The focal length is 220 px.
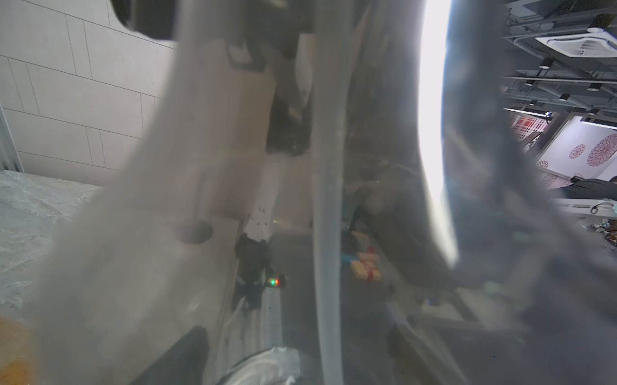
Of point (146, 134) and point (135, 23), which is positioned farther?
point (146, 134)

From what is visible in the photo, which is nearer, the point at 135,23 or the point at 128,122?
the point at 135,23

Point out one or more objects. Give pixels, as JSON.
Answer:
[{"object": "pale dip tube", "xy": [329, 233]}, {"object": "blurred bottle wall", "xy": [233, 167]}]

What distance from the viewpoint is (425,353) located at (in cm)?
8.1

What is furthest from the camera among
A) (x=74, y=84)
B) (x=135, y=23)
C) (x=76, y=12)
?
(x=74, y=84)

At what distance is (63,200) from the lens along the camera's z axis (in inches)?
23.19

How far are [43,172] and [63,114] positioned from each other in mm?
207

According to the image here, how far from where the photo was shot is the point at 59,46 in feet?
1.74

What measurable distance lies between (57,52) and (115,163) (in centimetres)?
27.6

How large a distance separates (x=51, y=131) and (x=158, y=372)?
2.938 feet

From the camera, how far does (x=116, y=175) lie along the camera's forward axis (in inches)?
27.21

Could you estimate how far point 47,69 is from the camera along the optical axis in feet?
1.80

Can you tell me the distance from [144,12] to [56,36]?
76.7 cm

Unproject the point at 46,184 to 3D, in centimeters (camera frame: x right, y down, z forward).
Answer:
(-71.9, -4.7, 61.2)

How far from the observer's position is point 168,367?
6.9 cm

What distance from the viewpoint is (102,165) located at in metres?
0.68

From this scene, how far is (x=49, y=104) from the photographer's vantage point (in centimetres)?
58.5

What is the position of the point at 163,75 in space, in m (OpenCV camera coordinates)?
(-0.370, -0.323, 0.587)
